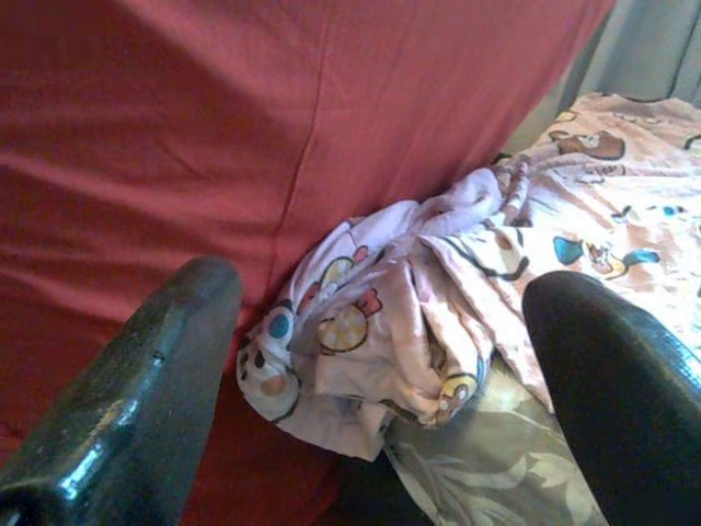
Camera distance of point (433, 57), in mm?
441 millimetres.
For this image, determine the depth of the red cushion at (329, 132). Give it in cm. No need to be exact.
38 centimetres.
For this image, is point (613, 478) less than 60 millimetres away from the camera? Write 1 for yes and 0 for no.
0
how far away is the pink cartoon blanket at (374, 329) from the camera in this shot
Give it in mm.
478 millimetres.
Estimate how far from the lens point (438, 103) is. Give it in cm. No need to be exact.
53 centimetres.
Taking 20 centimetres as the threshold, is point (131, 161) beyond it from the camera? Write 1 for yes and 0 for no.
1
